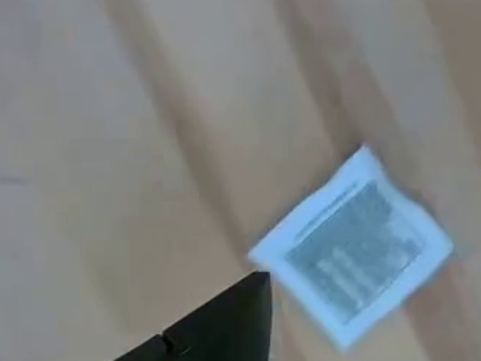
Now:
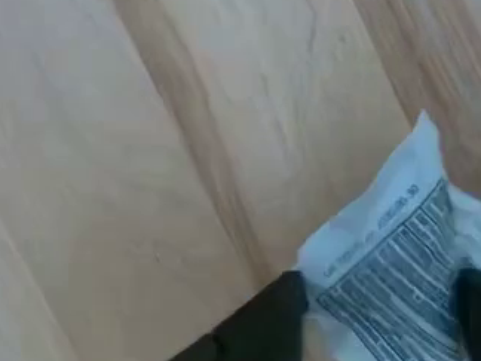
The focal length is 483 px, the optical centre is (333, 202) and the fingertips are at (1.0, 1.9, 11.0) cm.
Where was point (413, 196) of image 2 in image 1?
[354, 189]
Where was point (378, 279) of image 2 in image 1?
[320, 245]
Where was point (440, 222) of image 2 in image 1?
[371, 200]
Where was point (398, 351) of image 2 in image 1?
[332, 287]
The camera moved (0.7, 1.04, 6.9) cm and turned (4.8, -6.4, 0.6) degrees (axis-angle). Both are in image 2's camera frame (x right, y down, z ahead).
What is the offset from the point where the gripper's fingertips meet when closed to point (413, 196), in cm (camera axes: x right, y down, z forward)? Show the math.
Same point in image 1: (354, 189)
Lens distortion: small
With the camera's turn undone = (354, 189) rotated by (-4.8, 6.4, -0.6) degrees = (409, 229)
Disparity in y = 229 - 196 = 33 px
Pixels from centre = 229 - 202 = 27 px
Depth = (focal length * move down - pixels from centre * move ahead) / disparity = (483 * 1.04 - 27 * 6.9) / 33 = (502.32 - 186.3) / 33 = 316.02 / 33 = 9.6 cm
Right of the camera = (x - centre x) * depth / focal length = (413 - 333) * 9.6 / 483 = 1.6 cm
Down from the camera = (y - centre y) * depth / focal length = (196 - 202) * 9.6 / 483 = -0.1 cm
From the fingertips = (right, down, depth) - fingertips = (1.6, -0.1, 9.6) - (1.0, 1.9, 11.0) = (0.6, -2.0, -1.4) cm
Is that point where the fingertips would close? no
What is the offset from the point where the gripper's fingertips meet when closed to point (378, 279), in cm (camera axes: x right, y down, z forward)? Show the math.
Same point in image 1: (320, 245)
Lens distortion: small
With the camera's turn undone = (320, 245) rotated by (-4.8, 6.4, -0.6) degrees = (375, 286)
Disparity in y = 286 - 279 = 7 px, too small to triangulate
Depth by eye ≈ 9.4 cm
Right of the camera = (x - centre x) * depth / focal length = (378 - 333) * 9.4 / 483 = 0.9 cm
Down from the camera = (y - centre y) * depth / focal length = (279 - 202) * 9.4 / 483 = 1.5 cm
From the fingertips = (right, down, depth) - fingertips = (0.9, 1.5, 9.4) - (1.0, 1.9, 11.0) = (-0.1, -0.4, -1.6) cm
Is that point where the fingertips would close? yes
